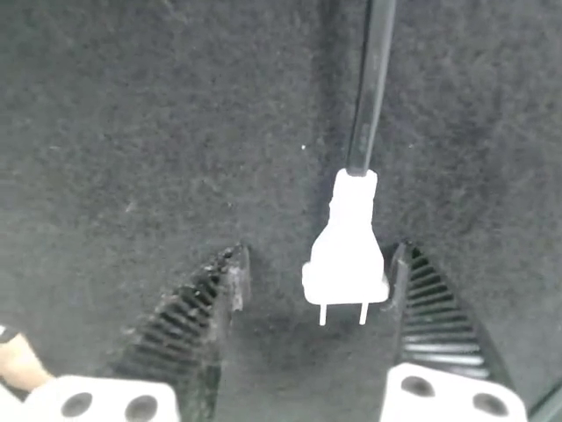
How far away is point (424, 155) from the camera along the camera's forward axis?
10.6 cm

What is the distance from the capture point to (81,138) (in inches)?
3.95

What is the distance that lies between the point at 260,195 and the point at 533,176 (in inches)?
2.95

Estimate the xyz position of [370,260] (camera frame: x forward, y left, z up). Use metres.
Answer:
(0.114, -0.027, -0.016)

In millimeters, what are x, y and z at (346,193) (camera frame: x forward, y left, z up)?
(105, -18, 3)

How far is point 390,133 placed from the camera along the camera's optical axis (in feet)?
0.337

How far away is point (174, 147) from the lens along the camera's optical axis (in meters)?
0.102

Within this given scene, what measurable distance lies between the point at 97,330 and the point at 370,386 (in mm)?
96

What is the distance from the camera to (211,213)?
0.365 feet

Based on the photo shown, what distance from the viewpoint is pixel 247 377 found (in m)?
0.141

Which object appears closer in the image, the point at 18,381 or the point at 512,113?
the point at 512,113

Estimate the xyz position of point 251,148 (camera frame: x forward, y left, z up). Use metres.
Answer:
(0.103, 0.006, 0.015)

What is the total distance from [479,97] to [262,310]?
3.40 inches

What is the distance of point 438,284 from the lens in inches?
3.91

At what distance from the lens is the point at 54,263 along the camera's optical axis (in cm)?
11.7

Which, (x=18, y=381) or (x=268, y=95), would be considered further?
(x=18, y=381)

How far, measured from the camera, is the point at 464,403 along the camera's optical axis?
0.070 metres

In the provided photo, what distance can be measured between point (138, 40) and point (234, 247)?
0.194 feet

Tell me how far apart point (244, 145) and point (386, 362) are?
3.65 inches

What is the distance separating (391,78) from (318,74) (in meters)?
0.018

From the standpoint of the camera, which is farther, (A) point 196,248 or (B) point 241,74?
(A) point 196,248
